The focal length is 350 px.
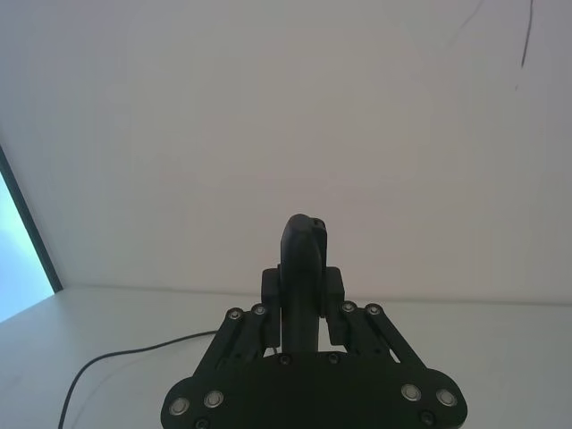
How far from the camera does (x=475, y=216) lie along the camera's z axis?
0.491m

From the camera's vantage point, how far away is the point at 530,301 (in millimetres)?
505

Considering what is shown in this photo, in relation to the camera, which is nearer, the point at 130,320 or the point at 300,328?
the point at 300,328

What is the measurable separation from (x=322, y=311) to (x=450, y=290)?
45.1 centimetres

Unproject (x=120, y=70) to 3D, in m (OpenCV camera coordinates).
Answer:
(-0.276, -0.238, 0.575)

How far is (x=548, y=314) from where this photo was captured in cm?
45.0

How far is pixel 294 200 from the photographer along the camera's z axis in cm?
56.9

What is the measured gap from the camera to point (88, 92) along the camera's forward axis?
61.2 cm

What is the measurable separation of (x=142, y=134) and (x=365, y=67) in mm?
389

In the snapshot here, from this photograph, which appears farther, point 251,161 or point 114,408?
point 251,161

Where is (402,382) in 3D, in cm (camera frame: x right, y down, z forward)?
(3.4, 5.0, 10.4)

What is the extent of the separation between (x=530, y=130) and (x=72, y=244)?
87.6 cm

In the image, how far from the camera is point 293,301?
15.8 centimetres

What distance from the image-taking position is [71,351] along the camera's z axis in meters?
0.548

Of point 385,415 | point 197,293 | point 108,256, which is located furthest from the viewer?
point 108,256

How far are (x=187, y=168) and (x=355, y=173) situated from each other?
0.947 ft

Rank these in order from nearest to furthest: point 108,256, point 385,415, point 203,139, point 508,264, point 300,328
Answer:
1. point 385,415
2. point 300,328
3. point 508,264
4. point 203,139
5. point 108,256

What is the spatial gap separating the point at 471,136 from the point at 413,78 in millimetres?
107

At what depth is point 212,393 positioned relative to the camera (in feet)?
0.329

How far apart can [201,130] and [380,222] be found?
321mm

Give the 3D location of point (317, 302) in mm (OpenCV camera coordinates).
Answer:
(14, 40, 160)

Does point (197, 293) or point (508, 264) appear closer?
point (508, 264)

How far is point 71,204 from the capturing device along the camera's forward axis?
733mm
